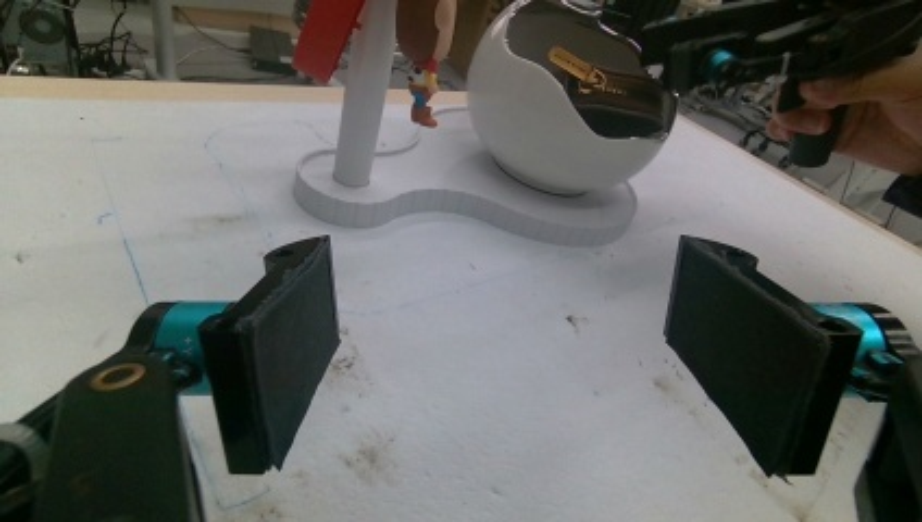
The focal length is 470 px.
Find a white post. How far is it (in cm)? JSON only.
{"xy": [375, 35], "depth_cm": 21.2}
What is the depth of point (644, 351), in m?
0.239
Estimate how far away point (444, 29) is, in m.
0.183
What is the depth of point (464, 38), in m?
2.562
